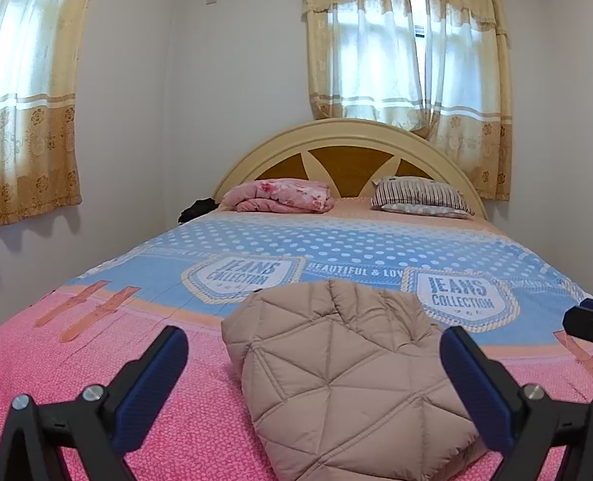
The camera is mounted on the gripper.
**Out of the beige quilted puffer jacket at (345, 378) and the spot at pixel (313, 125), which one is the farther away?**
spot at pixel (313, 125)

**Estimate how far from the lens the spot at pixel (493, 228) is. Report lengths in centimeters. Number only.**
139.0

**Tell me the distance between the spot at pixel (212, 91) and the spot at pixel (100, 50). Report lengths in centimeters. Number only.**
92.8

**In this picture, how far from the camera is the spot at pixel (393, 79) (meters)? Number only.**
1.735

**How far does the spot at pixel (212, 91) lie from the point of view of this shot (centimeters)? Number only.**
200.5

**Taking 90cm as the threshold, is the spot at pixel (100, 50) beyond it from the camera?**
yes

